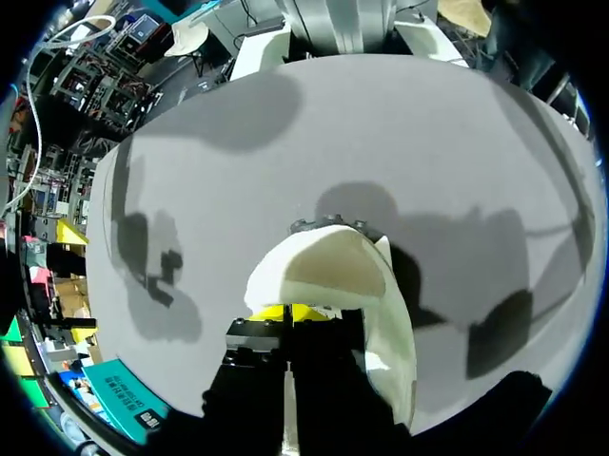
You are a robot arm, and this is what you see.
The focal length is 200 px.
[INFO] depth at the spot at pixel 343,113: 0.186 m
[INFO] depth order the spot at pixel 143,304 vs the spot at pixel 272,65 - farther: the spot at pixel 272,65
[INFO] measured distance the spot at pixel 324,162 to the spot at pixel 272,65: 0.560 m
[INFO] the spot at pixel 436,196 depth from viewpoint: 0.152 m
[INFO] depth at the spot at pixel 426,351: 0.137 m
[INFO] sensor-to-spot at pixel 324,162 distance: 0.187 m
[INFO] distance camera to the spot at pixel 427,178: 0.156 m
